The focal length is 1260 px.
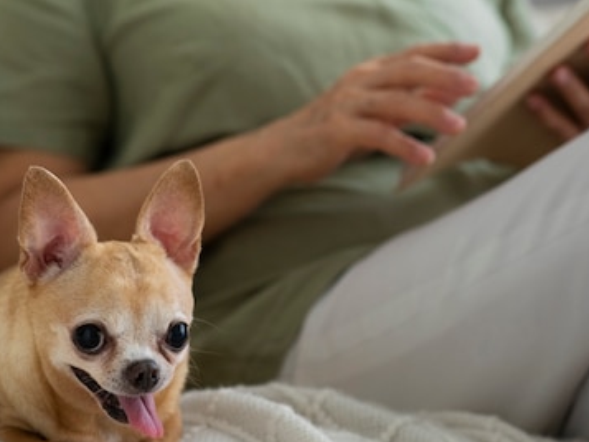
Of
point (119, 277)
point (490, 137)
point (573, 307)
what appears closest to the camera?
point (119, 277)

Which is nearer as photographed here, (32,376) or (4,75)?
(32,376)

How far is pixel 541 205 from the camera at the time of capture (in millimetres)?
954

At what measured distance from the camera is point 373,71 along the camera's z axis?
3.47ft

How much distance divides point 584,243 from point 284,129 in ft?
0.96

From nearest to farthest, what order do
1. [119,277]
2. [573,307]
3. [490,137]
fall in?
[119,277] < [573,307] < [490,137]

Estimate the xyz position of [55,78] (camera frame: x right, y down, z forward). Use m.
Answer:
(-0.23, -0.14, 1.23)

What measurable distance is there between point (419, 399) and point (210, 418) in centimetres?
21

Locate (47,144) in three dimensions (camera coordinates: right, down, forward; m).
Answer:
(-0.23, -0.07, 1.21)

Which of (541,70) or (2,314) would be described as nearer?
(2,314)

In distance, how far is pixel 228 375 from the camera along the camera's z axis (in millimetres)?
1116

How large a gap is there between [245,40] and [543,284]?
44 cm

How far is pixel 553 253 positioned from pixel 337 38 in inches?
16.6

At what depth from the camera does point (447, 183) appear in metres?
1.24

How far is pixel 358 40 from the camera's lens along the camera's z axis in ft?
4.19

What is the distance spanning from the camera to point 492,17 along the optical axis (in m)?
1.43

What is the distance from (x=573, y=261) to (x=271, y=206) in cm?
36

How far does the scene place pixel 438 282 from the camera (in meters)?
0.99

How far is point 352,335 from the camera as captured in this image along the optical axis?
1034mm

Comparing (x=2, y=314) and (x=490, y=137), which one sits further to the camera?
(x=490, y=137)

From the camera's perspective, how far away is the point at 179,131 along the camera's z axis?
48.2 inches

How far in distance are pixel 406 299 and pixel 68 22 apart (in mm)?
473

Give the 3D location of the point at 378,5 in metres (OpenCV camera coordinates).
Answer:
(0.09, -0.22, 1.30)
